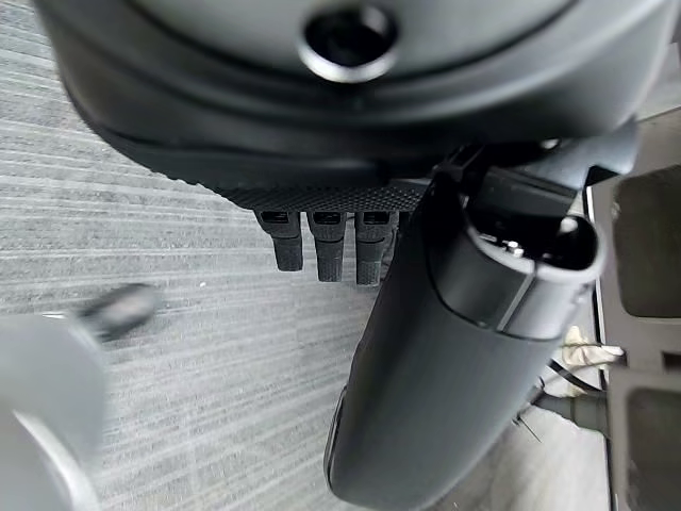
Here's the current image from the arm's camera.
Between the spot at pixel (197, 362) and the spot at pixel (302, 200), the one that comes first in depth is the spot at pixel (302, 200).
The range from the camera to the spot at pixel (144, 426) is 58.6cm.
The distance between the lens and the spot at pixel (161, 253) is 62.9cm.
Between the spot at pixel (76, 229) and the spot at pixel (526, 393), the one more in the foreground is the spot at pixel (526, 393).
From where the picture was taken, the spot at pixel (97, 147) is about 57.5cm away.
